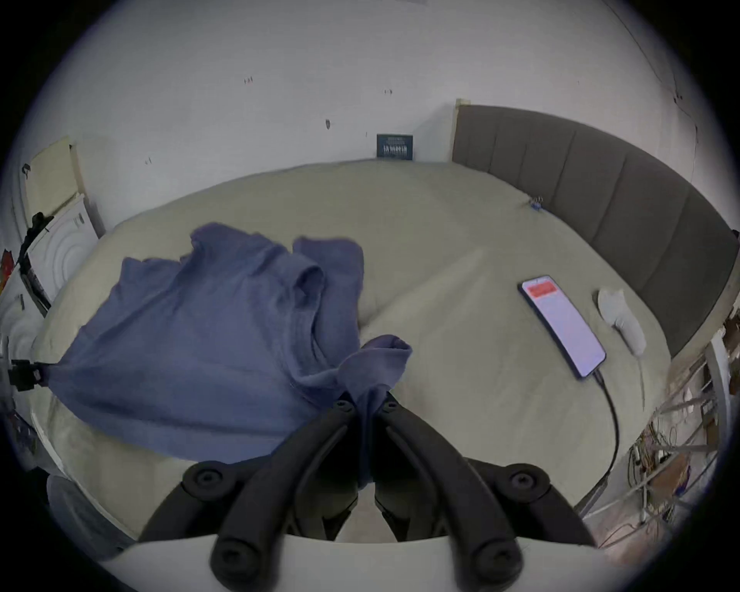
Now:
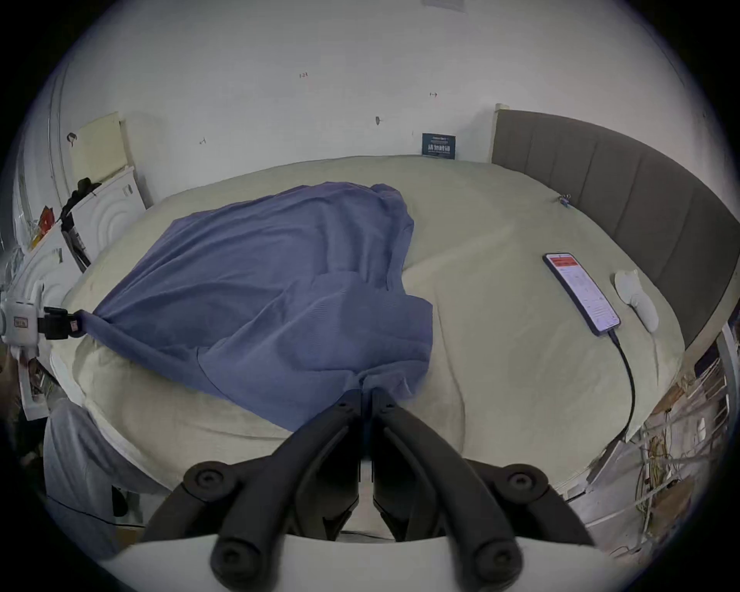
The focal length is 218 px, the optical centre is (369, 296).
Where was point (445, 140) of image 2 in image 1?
[402, 141]
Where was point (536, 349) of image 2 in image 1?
[512, 417]
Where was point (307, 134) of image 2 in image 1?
[254, 144]
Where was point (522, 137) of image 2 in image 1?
[484, 134]
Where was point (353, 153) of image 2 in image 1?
[304, 161]
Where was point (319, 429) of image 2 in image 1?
on the gripper
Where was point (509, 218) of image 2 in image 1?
[477, 237]
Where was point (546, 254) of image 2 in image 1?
[521, 283]
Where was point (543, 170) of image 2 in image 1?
[509, 170]
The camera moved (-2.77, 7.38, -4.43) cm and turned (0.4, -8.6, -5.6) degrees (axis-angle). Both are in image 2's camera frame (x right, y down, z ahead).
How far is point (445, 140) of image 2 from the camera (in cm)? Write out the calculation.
In image 1: (402, 141)
Lens distortion: too large to triangulate
Depth by eye ≈ 88.1 cm
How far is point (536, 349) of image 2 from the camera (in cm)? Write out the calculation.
In image 1: (512, 417)
Lens distortion: too large to triangulate
Depth by eye ≈ 18.0 cm
